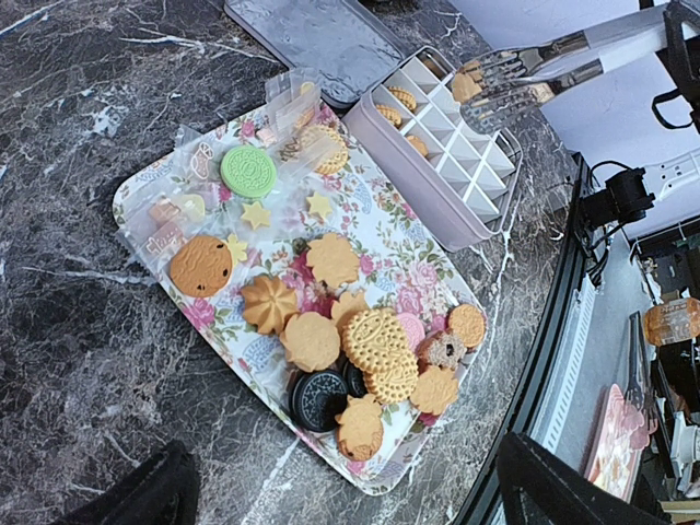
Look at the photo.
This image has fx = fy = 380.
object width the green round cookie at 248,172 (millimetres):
44
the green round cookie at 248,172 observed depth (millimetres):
271
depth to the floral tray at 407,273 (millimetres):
335
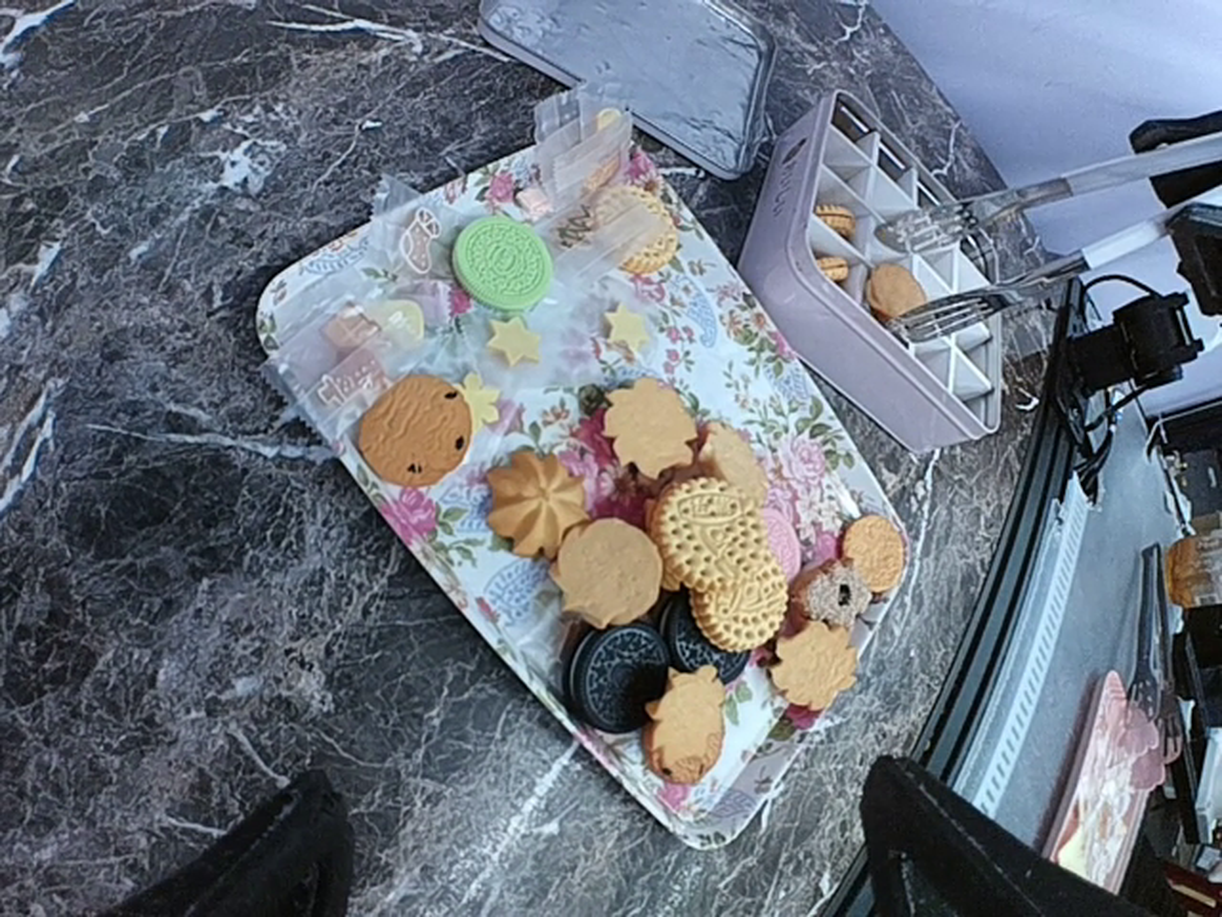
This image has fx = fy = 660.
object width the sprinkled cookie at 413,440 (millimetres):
43
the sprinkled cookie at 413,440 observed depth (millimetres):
232
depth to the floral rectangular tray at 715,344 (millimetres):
322
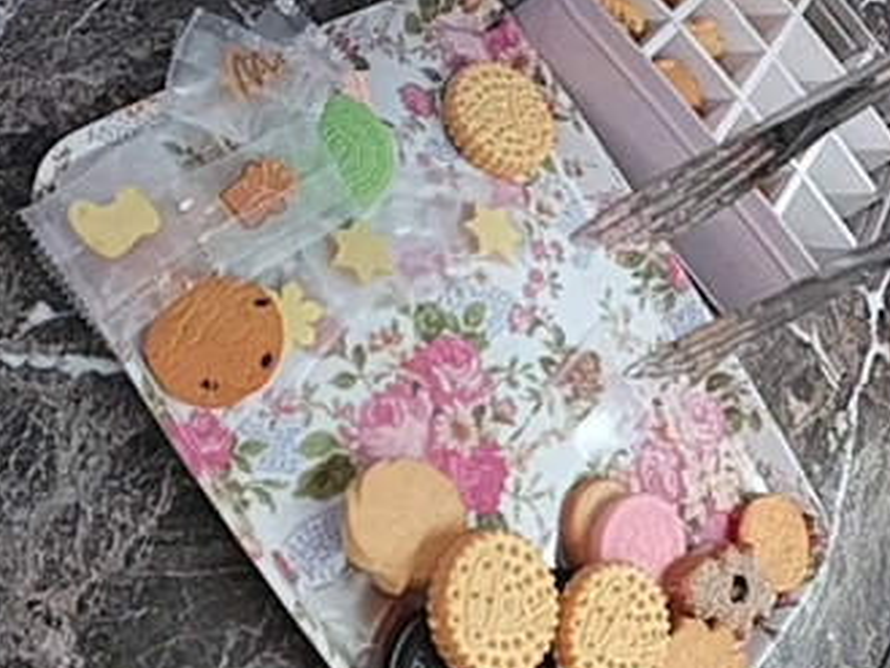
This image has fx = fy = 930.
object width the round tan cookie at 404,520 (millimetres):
36
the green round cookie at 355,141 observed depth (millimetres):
321
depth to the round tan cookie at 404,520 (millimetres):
279
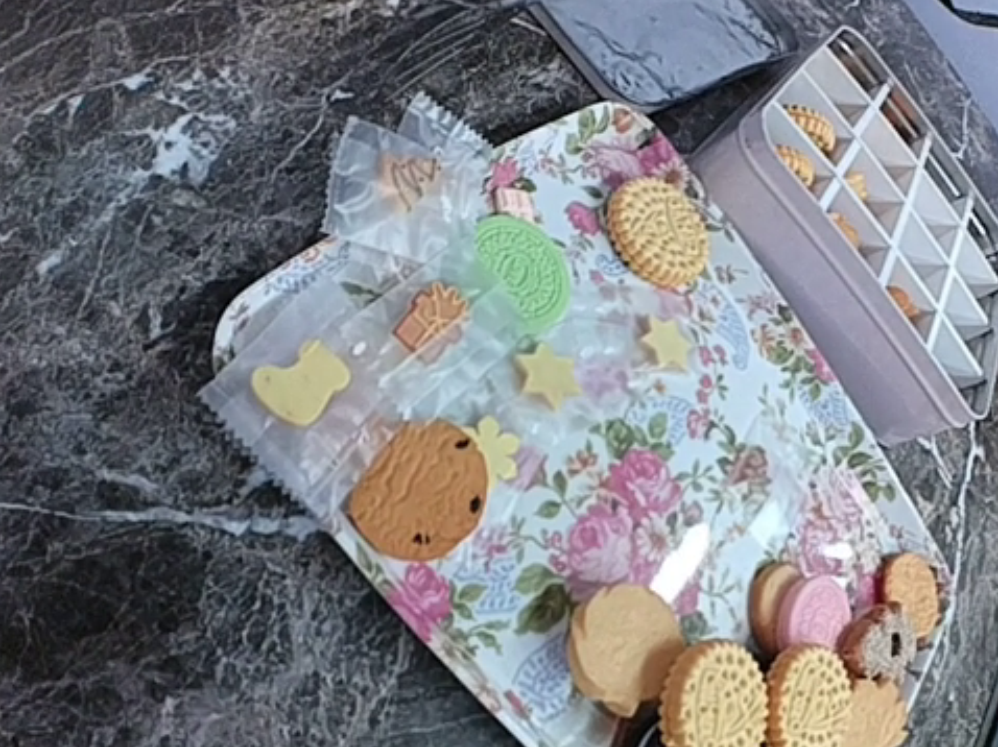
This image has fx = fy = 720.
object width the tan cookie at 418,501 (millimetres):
35
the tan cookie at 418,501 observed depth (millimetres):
200
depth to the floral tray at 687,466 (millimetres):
270
